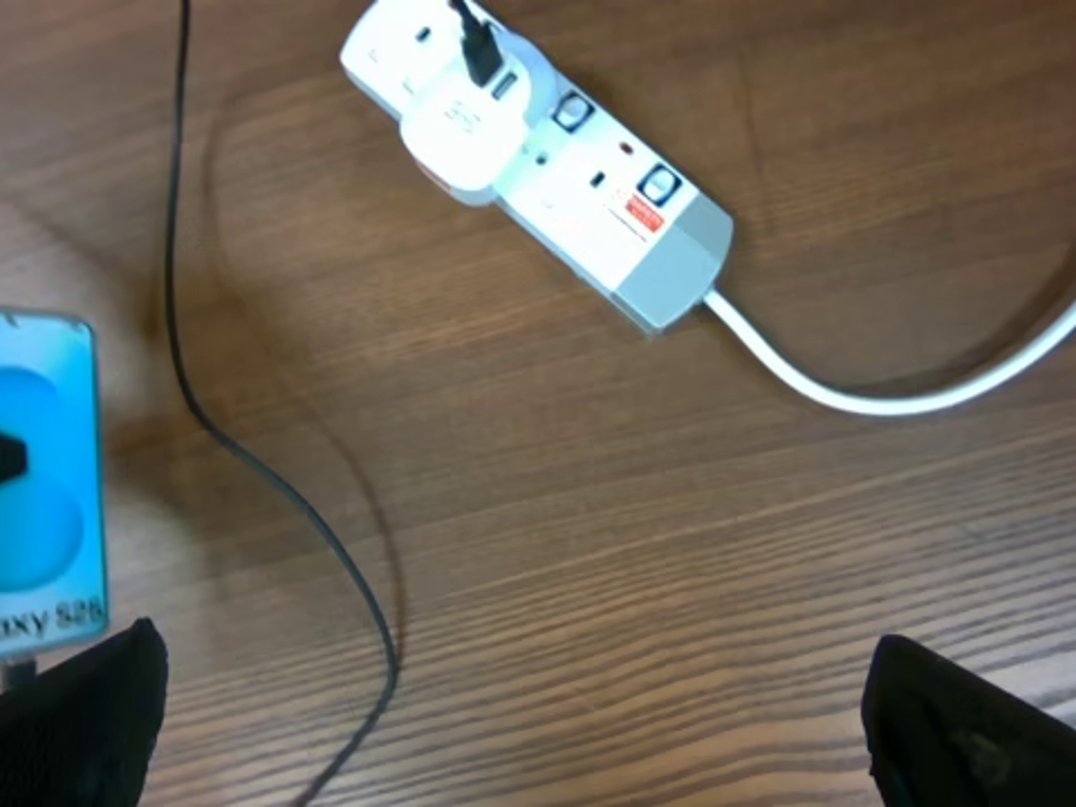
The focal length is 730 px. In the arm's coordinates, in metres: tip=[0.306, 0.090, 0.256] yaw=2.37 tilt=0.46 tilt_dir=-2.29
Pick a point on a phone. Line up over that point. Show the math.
Phone: pixel (12, 574)
Going straight down, the gripper lands at: (531, 486)
Error right in the image ≈ -0.208 m
Error up in the image ≈ -0.031 m
Image right, in the arm's axes = (cos(yaw), sin(yaw)) = (cos(2.37), sin(2.37)) = (-0.717, 0.697)
Image up, in the arm's axes = (-sin(yaw), cos(yaw)) = (-0.697, -0.717)
Move = error right × image right + error up × image up = -0.208 × (-0.717, 0.697) + (-0.031) × (-0.697, -0.717) = (0.171, -0.123) m
New position = tip + move = (0.306, 0.090) + (0.171, -0.123) = (0.477, -0.033) m
Distance to move = √(0.171² + (-0.123)²) = 0.211 m
Lined up before moving (within 0.02 m)? 0.211 ≥ 0.02, so no
